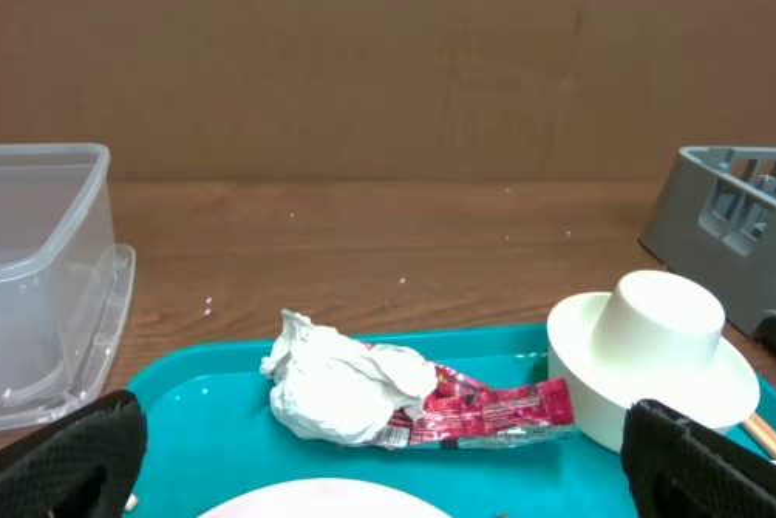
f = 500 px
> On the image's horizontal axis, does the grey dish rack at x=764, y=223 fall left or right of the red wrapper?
right
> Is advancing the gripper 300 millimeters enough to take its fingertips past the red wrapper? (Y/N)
Y
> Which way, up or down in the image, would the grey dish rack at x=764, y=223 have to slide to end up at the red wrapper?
down
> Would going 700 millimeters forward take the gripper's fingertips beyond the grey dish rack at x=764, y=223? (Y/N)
Y
